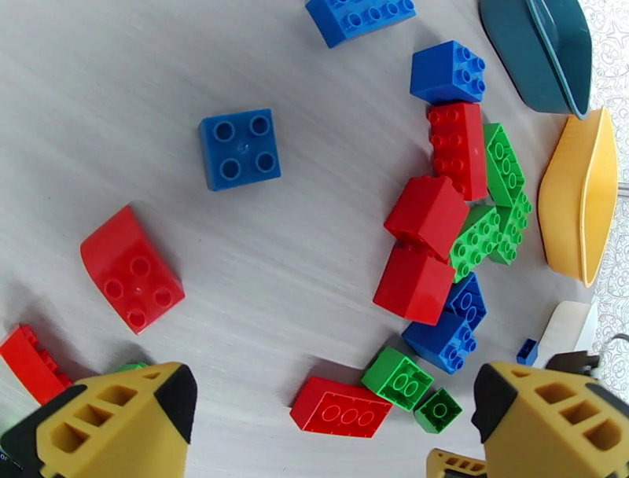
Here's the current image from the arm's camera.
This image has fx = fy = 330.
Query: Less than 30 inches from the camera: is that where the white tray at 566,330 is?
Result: yes
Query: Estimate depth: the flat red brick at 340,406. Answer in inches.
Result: The camera is 7.3 inches from the flat red brick at 340,406.
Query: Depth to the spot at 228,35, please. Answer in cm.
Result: I'd say 14.1 centimeters.
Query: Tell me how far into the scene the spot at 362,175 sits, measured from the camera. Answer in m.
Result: Approximately 0.193 meters.
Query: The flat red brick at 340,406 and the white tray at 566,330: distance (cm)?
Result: Roughly 36.8 centimeters.
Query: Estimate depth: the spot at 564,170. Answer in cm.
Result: It's roughly 28.3 centimeters from the lens.
